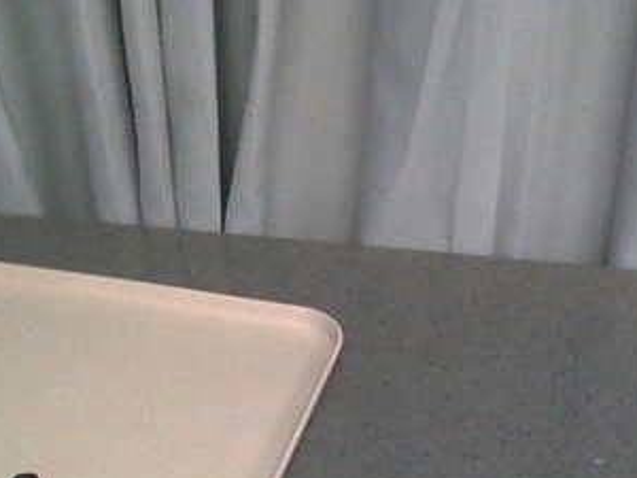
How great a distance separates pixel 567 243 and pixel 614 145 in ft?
0.282

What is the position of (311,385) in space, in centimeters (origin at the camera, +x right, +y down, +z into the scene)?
(-0.4, 8.8, 50.5)

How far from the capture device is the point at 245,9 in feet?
1.994

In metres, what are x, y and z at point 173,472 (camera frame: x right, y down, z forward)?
(-0.077, 0.124, 0.442)

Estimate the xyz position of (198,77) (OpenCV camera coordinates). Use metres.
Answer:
(-0.087, -0.116, 0.626)

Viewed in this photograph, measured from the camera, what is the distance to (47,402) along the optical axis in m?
0.498

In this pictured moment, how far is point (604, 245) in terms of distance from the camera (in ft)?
2.109

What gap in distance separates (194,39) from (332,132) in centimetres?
12.0

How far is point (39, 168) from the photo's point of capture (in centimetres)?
72.3

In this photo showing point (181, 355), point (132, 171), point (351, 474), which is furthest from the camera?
point (132, 171)

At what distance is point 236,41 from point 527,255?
0.891ft

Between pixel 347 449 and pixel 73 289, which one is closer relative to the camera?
pixel 347 449

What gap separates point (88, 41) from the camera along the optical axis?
626mm

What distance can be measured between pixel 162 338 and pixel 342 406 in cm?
13.9

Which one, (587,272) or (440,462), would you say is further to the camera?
(587,272)

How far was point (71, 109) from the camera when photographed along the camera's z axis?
2.248ft

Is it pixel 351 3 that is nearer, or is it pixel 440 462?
pixel 440 462

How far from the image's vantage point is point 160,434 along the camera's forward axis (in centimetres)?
47.0

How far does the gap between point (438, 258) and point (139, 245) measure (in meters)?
0.239

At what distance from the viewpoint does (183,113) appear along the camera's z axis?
25.38 inches

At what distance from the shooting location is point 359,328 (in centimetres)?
56.7

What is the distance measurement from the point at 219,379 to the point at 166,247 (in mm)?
190

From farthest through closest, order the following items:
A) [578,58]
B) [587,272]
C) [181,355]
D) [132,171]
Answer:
[132,171] → [587,272] → [578,58] → [181,355]
